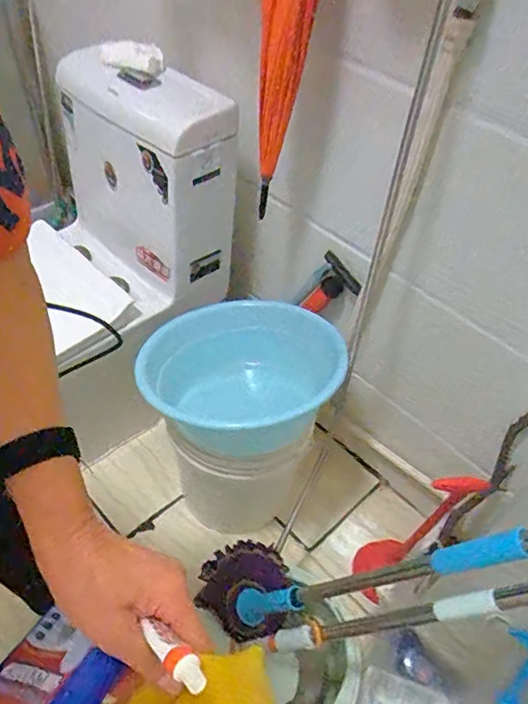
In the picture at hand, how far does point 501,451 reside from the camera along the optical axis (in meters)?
1.060

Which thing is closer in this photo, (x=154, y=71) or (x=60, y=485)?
(x=60, y=485)

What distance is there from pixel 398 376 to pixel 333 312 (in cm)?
20.0

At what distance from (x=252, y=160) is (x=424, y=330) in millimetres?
463

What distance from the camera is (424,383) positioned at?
1.130 metres

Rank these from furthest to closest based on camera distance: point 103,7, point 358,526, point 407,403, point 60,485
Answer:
point 358,526
point 407,403
point 103,7
point 60,485

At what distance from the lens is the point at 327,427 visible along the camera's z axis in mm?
1414

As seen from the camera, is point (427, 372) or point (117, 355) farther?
point (117, 355)

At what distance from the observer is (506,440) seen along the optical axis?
1033 millimetres

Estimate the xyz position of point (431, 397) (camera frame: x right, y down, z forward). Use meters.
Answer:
(0.353, 0.097, 1.128)

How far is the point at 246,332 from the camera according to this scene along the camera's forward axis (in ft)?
3.533

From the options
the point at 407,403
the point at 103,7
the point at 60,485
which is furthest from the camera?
the point at 407,403

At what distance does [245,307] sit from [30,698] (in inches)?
33.47

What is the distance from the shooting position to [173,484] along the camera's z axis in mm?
1333

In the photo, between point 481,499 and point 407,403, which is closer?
point 481,499

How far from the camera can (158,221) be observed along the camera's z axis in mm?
1064

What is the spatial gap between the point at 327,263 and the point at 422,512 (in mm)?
643

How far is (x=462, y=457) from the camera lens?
1128 millimetres

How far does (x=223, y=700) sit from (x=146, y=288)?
97.7 centimetres

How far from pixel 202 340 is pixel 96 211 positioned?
406 millimetres

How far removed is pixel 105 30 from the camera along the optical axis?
39.51 inches

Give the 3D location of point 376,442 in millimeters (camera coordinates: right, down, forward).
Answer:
(275, 224, 1305)

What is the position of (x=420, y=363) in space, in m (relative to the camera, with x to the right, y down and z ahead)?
(0.323, 0.024, 1.112)
